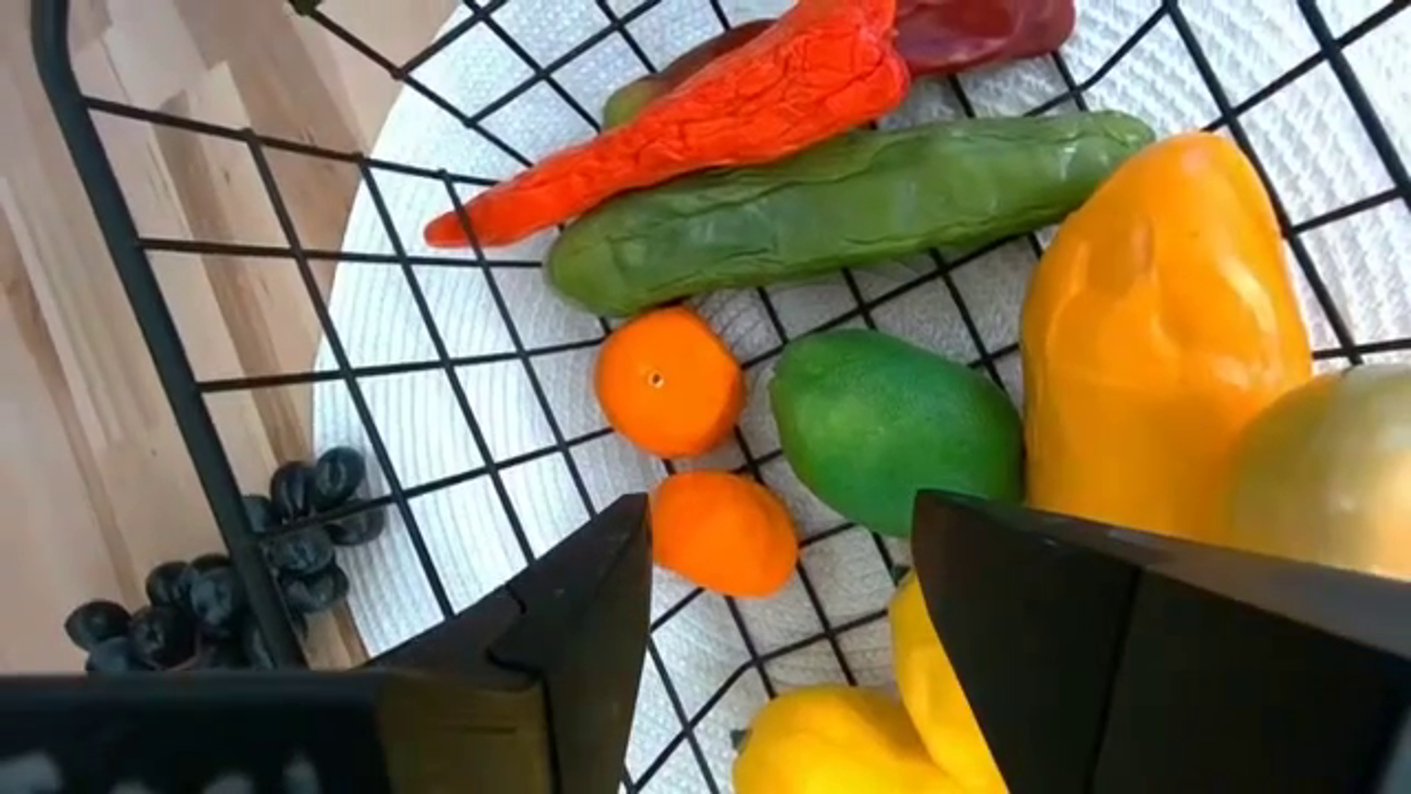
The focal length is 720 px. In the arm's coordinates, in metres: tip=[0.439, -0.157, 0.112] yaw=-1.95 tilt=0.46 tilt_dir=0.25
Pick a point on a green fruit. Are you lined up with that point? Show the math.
Green fruit: at (898, 426)
Spot straight below the gripper: (839, 477)
Offset right in the picture ≈ 0.014 m
Offset up in the picture ≈ 0.012 m
Picture right, in the arm's axes = (cos(yaw), sin(yaw)) = (cos(-1.95), sin(-1.95)) = (-0.370, -0.929)
Picture up, in the arm's axes = (-sin(yaw), cos(yaw)) = (0.929, -0.370)
Move = offset right * picture right + offset up * picture up = 0.014 * (-0.370, -0.929) + 0.012 * (0.929, -0.370) = (0.006, -0.017) m
Goal = tip + move = (0.439, -0.157) + (0.006, -0.017) = (0.445, -0.174) m
Distance to move = sqrt(0.006^2 + (-0.017)^2) = 0.018 m
Lined up (within 0.02 m)? 0.018 < 0.02, so yes
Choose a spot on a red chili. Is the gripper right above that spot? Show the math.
Red chili: at (810, 80)
Spot straight below the gripper: (839, 477)
Offset right in the picture ≈ -0.005 m
Offset up in the picture ≈ 0.087 m
Picture right, in the arm's axes = (cos(yaw), sin(yaw)) = (cos(-1.95), sin(-1.95)) = (-0.370, -0.929)
Picture up, in the arm's axes = (-sin(yaw), cos(yaw)) = (0.929, -0.370)
Move = offset right * picture right + offset up * picture up = -0.005 * (-0.370, -0.929) + 0.087 * (0.929, -0.370) = (0.083, -0.028) m
Goal = tip + move = (0.439, -0.157) + (0.083, -0.028) = (0.522, -0.185) m
Distance to move = sqrt(0.083^2 + (-0.028)^2) = 0.088 m
Lined up (within 0.02 m)? 0.088 >= 0.02, so no
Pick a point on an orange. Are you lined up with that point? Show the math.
Orange: at (669, 378)
Spot straight below the gripper: (839, 477)
Offset right in the picture ≈ -0.047 m
Offset up in the picture ≈ 0.024 m
Picture right, in the arm's axes = (cos(yaw), sin(yaw)) = (cos(-1.95), sin(-1.95)) = (-0.370, -0.929)
Picture up, in the arm's axes = (-sin(yaw), cos(yaw)) = (0.929, -0.370)
Move = offset right * picture right + offset up * picture up = -0.047 * (-0.370, -0.929) + 0.024 * (0.929, -0.370) = (0.040, 0.035) m
Goal = tip + move = (0.439, -0.157) + (0.040, 0.035) = (0.479, -0.122) m
Distance to move = sqrt(0.040^2 + 0.035^2) = 0.053 m
Lined up (within 0.02 m)? 0.053 >= 0.02, so no
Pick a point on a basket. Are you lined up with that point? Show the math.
Basket: at (1374, 140)
Spot straight below the gripper: (839, 477)
Offset right in the picture ≈ 0.101 m
Offset up in the picture ≈ 0.068 m
Picture right, in the arm's axes = (cos(yaw), sin(yaw)) = (cos(-1.95), sin(-1.95)) = (-0.370, -0.929)
Picture up, in the arm's axes = (-sin(yaw), cos(yaw)) = (0.929, -0.370)
Move = offset right * picture right + offset up * picture up = 0.101 * (-0.370, -0.929) + 0.068 * (0.929, -0.370) = (0.026, -0.119) m
Goal = tip + move = (0.439, -0.157) + (0.026, -0.119) = (0.465, -0.276) m
Distance to move = sqrt(0.026^2 + (-0.119)^2) = 0.122 m
Lined up (within 0.02 m)? 0.122 >= 0.02, so no
